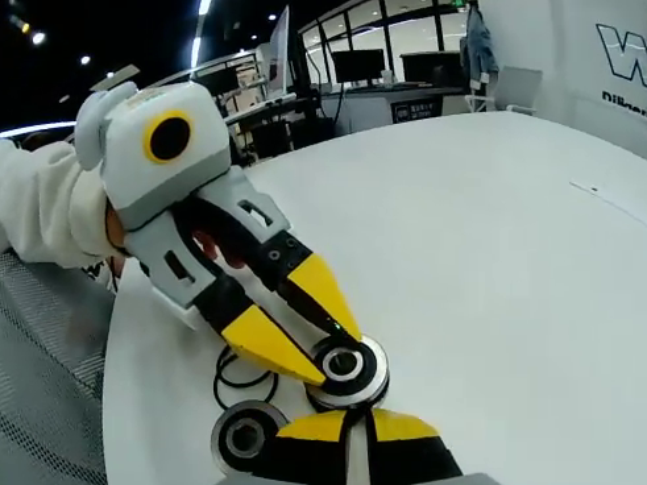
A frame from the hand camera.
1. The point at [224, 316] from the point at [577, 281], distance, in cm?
Best guess: 23 centimeters.
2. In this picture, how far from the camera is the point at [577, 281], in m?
Its depth is about 0.14 meters.
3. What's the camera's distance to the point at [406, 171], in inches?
It's 14 inches away.
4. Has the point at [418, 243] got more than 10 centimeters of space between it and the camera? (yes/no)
yes
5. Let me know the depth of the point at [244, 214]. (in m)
I'd say 0.15 meters.
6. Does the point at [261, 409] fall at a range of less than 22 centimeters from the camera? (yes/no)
yes
